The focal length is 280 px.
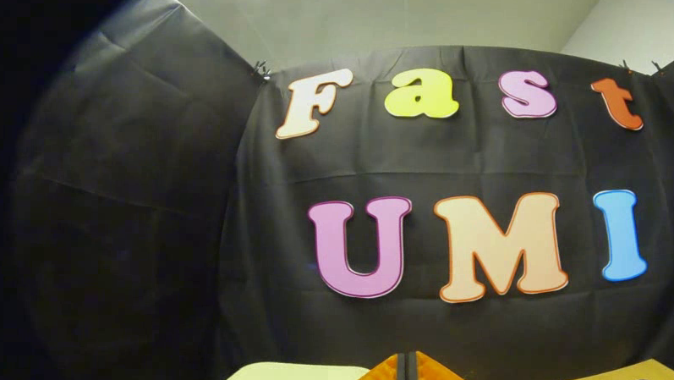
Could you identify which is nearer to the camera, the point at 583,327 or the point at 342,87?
the point at 583,327

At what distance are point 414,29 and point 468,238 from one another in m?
1.887

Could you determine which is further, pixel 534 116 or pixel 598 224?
pixel 534 116

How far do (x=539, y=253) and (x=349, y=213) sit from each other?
20.68 inches

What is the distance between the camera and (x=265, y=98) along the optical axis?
41.59 inches

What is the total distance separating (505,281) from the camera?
0.529 m

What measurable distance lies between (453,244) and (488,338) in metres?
0.304

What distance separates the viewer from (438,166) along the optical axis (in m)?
0.700

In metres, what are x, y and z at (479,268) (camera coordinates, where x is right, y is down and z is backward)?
(0.346, 0.216, -0.567)

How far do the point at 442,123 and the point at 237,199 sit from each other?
0.744m

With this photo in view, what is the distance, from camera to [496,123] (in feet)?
2.218

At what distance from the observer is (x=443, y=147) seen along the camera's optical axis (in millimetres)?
714

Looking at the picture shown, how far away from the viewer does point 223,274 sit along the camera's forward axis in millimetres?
847

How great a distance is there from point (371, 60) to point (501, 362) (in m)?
1.201

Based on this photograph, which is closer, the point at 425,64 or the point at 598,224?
the point at 598,224

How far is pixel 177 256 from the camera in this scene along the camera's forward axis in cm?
66.8

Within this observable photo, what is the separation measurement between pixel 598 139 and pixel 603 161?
0.085 meters

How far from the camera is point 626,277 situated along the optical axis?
36.3 cm

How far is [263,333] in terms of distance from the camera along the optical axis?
80.5cm

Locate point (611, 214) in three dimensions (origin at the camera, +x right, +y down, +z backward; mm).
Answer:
(710, 36, -434)

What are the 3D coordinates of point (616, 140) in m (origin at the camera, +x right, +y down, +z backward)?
(0.811, -0.232, -0.478)
